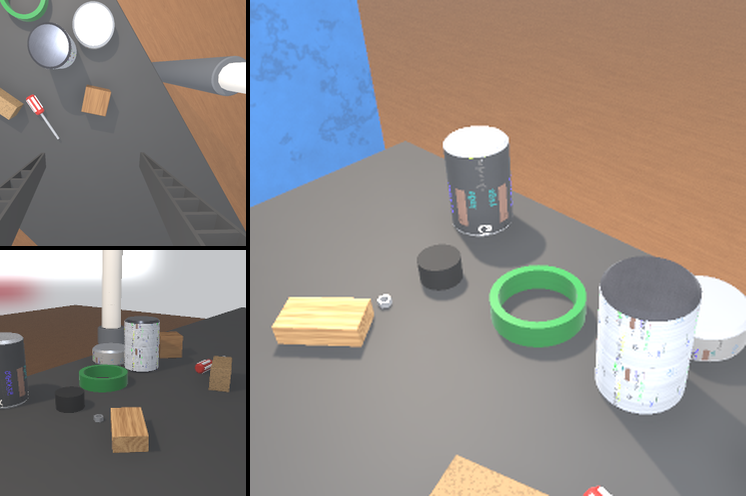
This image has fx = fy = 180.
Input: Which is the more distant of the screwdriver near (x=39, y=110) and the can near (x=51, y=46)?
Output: screwdriver
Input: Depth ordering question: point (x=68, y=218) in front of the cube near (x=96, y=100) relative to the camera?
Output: Nope
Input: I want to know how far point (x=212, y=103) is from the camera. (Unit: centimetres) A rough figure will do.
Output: 118
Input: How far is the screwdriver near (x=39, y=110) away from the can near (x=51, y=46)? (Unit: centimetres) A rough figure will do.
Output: 17
